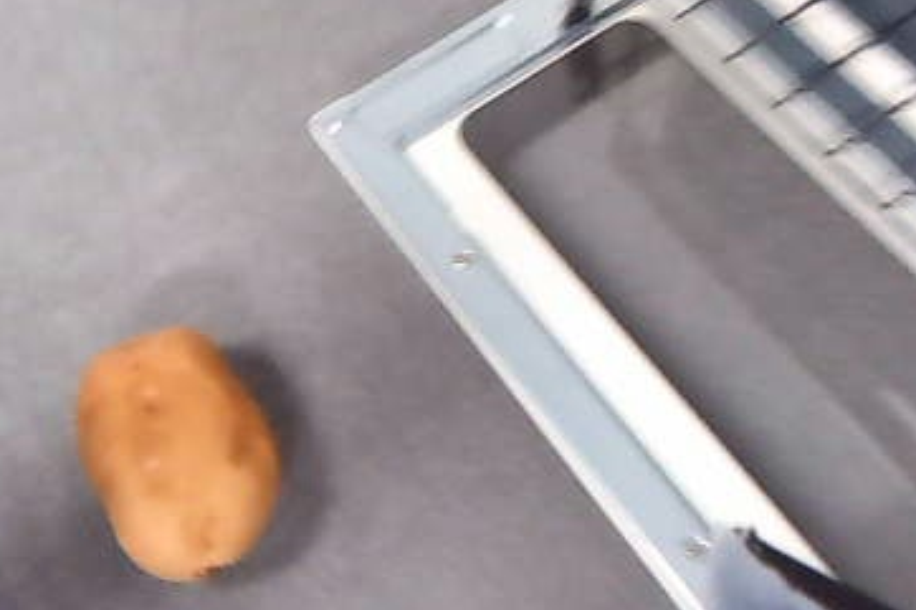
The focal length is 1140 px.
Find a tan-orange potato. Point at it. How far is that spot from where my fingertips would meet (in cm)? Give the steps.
Where the fingertips would meet: pixel (340, 550), depth ≈ 13.4 cm
Tan-orange potato: pixel (175, 451), depth ≈ 37.5 cm
Forward = object depth - fingertip depth = 37.5 - 13.4 = 24.1 cm
Right of the fingertips ≈ -5.4 cm
Down from the fingertips ≈ 1.4 cm
Straight-line distance = √(forward² + right² + down²) = √(24.1² + (-5.4)² + 1.4²) = 24.7 cm
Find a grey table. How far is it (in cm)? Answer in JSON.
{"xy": [148, 31], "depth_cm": 52.4}
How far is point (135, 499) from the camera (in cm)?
37.4
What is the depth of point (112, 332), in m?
0.465
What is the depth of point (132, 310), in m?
0.467
